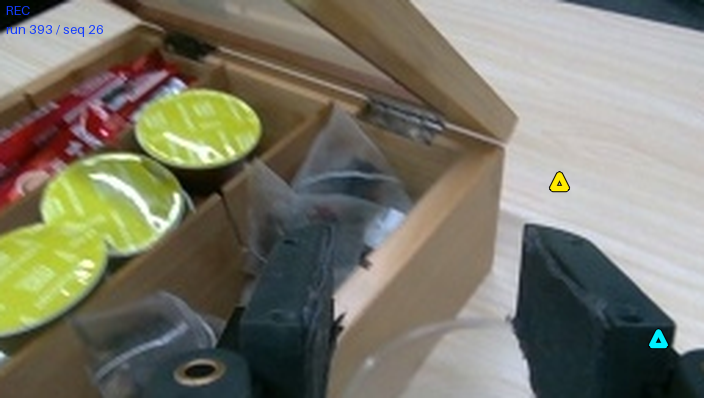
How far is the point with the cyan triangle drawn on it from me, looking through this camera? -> That's 2.7 in.
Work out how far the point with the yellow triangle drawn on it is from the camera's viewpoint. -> Estimated at 13.0 in.
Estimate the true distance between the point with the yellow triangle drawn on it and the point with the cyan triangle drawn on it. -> 10.8 in or so.
